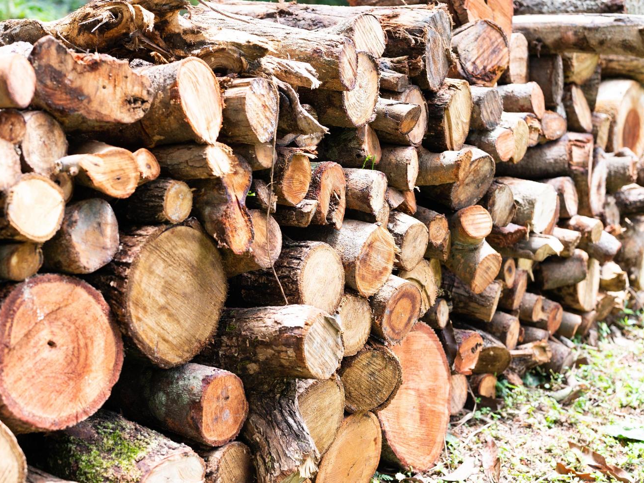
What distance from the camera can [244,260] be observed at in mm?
2277

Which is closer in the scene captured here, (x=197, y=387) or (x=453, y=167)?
(x=197, y=387)

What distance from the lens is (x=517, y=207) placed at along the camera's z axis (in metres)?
4.05

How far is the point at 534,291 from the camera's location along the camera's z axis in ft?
15.6

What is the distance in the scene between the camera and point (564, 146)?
453 centimetres

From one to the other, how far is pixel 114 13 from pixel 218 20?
33.1 inches

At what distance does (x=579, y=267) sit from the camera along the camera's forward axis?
15.0 ft

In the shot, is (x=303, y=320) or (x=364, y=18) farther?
(x=364, y=18)

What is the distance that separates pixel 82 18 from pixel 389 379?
2004 millimetres

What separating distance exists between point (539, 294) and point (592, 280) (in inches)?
21.6

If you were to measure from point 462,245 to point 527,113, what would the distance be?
3.73 ft

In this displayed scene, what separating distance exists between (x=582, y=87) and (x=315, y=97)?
10.2 ft

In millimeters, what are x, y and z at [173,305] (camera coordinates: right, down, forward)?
(-493, 212, 2112)

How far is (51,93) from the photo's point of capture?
1.76m

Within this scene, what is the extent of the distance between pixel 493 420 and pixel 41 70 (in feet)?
10.6

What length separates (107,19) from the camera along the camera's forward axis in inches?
90.8

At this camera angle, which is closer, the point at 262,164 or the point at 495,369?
the point at 262,164

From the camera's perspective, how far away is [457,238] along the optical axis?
362cm

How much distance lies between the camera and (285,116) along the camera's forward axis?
7.89 ft

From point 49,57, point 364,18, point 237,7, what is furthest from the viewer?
point 237,7

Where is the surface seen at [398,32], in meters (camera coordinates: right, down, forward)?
(0.39, -1.07, 3.22)

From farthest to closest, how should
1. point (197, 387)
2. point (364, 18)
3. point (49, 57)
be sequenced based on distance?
point (364, 18)
point (197, 387)
point (49, 57)

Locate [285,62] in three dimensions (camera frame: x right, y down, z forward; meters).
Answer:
(-0.14, -0.70, 2.48)
